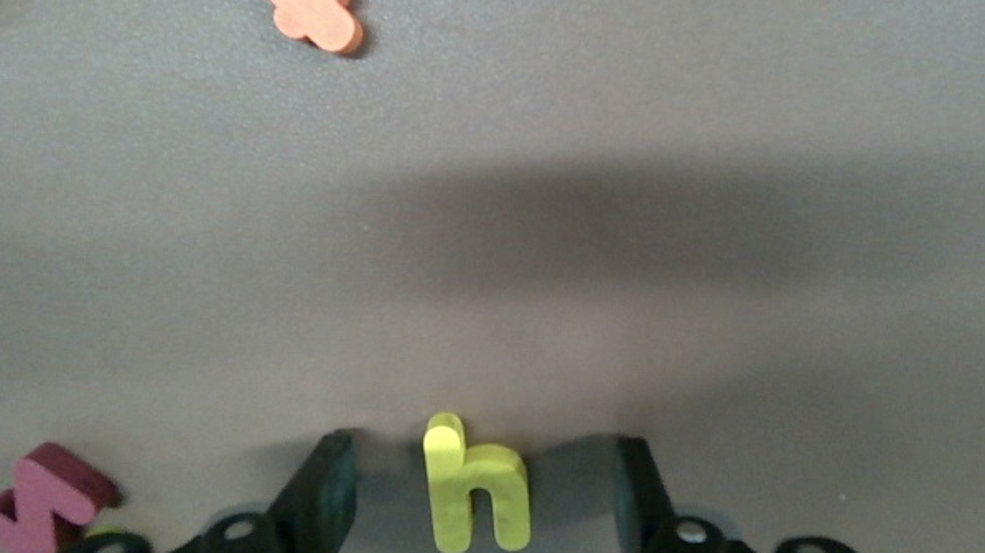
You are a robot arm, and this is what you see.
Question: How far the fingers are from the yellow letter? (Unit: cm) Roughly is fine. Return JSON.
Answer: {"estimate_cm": 2}

